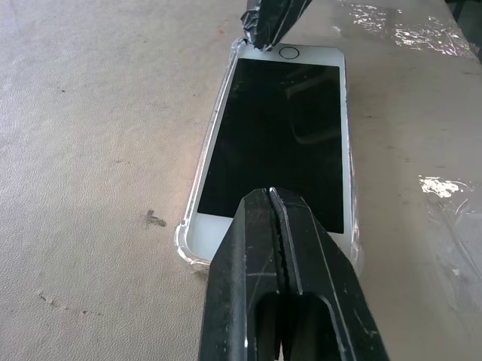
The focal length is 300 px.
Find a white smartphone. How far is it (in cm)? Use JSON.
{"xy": [279, 129], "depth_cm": 13.1}
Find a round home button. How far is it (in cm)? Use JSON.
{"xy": [288, 52], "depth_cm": 15.6}
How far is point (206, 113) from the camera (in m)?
0.139
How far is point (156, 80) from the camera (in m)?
0.148
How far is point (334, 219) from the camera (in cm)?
10.8
